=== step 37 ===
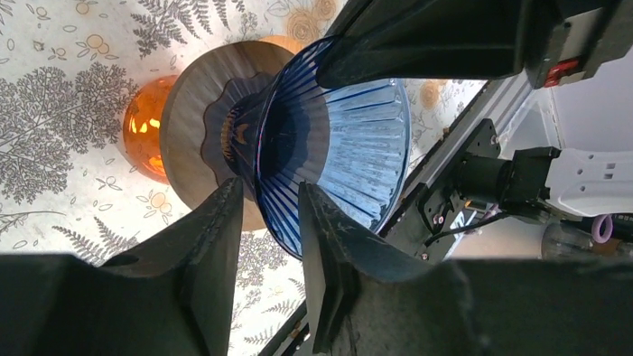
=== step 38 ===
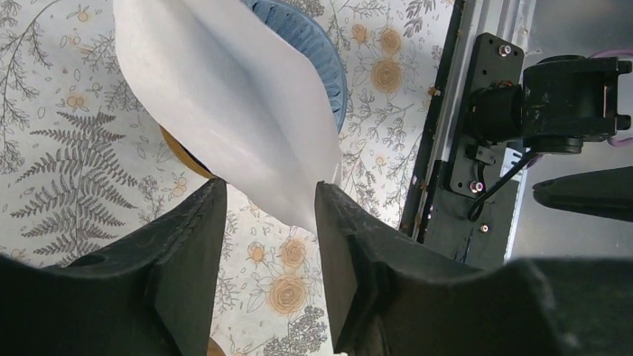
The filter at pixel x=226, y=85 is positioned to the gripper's left.
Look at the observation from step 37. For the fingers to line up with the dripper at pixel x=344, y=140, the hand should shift 39 millimetres to the right.
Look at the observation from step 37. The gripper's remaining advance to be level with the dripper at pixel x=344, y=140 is 54 millimetres.
